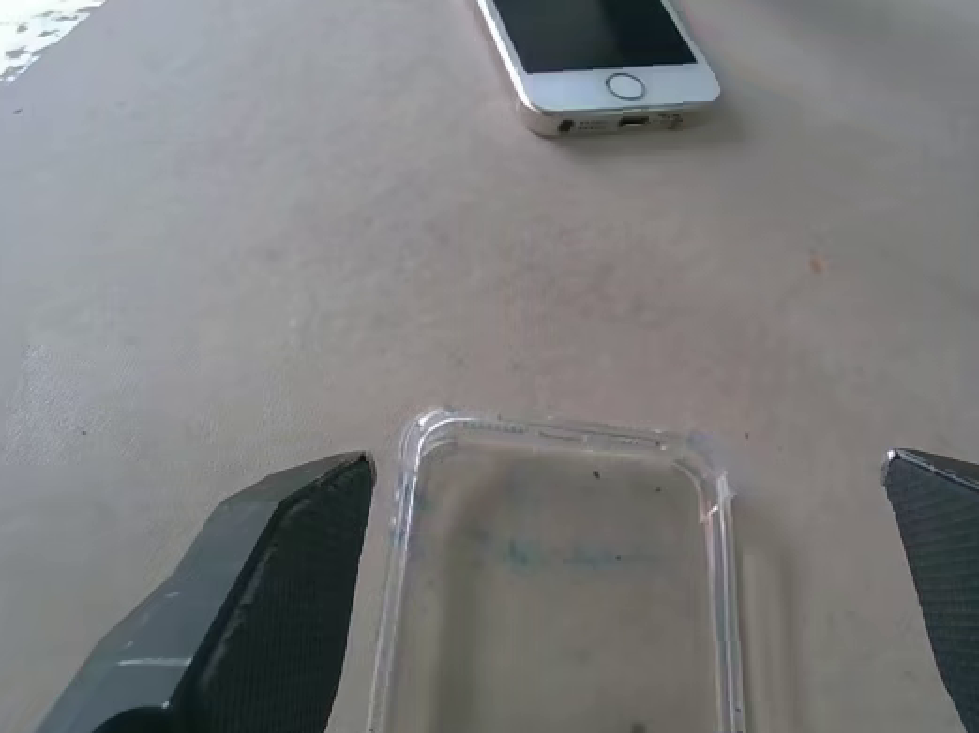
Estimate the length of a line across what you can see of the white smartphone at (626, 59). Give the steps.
Physical size ≈ 5.6 cm
Endpoints: (501, 59), (704, 59)
Apparent size = 704 - 501 = 203 px
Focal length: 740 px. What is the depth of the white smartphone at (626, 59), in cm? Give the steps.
Depth = focal length * physical size / apparent size = 740 * 5.6 / 203 = 20.4 cm
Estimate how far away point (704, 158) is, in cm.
19.0
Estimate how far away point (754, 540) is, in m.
0.136
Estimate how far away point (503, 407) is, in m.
0.143
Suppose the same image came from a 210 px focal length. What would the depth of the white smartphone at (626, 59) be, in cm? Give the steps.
Depth = focal length * physical size / apparent size = 210 * 5.6 / 203 = 5.8 cm
